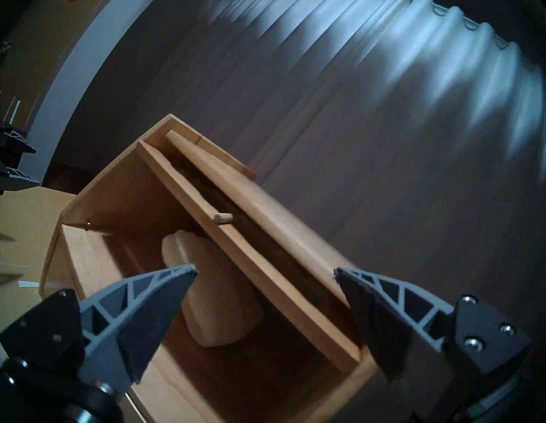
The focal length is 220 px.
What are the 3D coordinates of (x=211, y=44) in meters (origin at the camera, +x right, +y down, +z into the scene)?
(-0.528, -1.443, 1.644)

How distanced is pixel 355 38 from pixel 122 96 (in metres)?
2.13

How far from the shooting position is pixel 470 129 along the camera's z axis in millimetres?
852

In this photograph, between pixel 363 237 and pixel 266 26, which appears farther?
pixel 266 26

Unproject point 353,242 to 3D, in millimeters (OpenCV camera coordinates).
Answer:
(374, 145, 980)

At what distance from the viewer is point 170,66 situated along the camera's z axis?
1828 mm

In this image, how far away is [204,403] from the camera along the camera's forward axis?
0.20 meters

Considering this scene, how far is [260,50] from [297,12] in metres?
0.44

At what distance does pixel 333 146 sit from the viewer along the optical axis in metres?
1.09

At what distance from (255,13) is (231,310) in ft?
7.17

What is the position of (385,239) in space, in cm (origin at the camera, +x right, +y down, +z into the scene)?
(50.1, 12.6, 93.1)

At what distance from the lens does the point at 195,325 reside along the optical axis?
27.2 cm

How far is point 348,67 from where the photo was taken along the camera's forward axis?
1.12 m

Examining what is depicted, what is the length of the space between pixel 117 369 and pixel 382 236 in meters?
1.04

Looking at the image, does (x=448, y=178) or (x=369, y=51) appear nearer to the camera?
(x=448, y=178)

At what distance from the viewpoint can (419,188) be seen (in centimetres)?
91.6

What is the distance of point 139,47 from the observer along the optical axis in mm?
1725

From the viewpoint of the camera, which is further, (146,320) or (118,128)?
(118,128)

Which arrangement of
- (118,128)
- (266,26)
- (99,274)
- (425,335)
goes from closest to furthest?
(425,335) < (99,274) < (266,26) < (118,128)

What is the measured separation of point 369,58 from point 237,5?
1.51 metres

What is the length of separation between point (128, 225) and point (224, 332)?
0.785 feet

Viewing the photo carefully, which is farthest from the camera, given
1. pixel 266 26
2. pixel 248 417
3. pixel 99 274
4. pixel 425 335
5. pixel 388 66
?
pixel 266 26

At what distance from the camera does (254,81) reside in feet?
4.39
